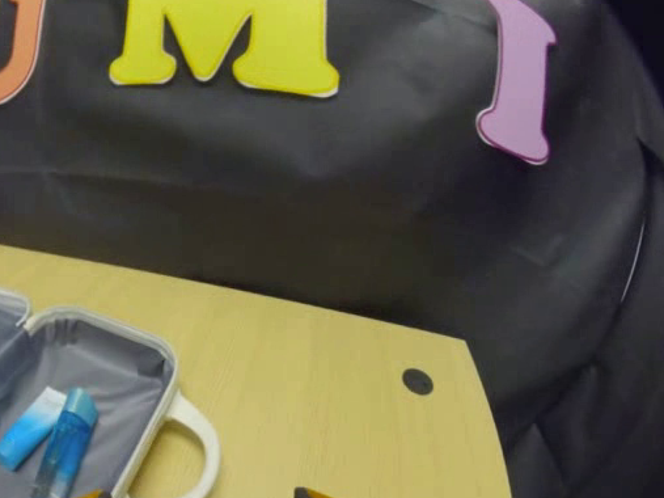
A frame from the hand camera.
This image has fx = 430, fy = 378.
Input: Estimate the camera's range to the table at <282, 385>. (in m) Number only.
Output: 0.540
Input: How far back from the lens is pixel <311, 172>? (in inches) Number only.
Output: 26.9
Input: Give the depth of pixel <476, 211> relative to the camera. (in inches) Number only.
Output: 27.8
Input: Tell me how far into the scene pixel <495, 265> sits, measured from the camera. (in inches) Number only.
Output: 29.5
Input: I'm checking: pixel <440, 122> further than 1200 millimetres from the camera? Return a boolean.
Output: False
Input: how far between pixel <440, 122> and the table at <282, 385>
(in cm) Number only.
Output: 50.6
